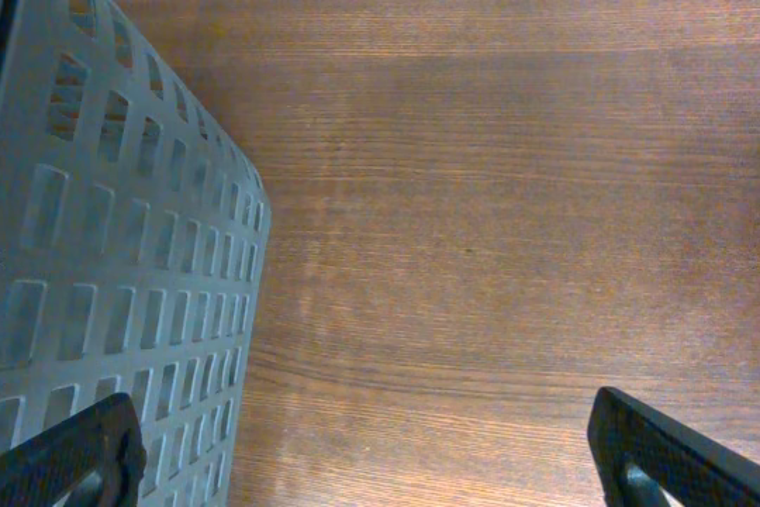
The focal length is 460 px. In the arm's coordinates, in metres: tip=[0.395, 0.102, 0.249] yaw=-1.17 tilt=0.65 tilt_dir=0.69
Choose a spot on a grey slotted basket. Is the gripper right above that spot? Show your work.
Grey slotted basket: at (99, 307)
Where the gripper would land: (439, 353)
Error right in the picture: about -0.115 m
Error up in the picture: about 0.025 m
Picture right, in the arm's axes = (cos(yaw), sin(yaw)) = (cos(-1.17), sin(-1.17)) = (0.390, -0.921)
Picture up, in the arm's axes = (-sin(yaw), cos(yaw)) = (0.921, 0.390)
Move = error right * picture right + error up * picture up = -0.115 * (0.390, -0.921) + 0.025 * (0.921, 0.390) = (-0.022, 0.116) m
Target = tip + move = (0.395, 0.102) + (-0.022, 0.116) = (0.373, 0.218) m
Distance to move = sqrt((-0.022)^2 + 0.116^2) = 0.118 m
Lined up (within 0.02 m)? 0.118 >= 0.02, so no
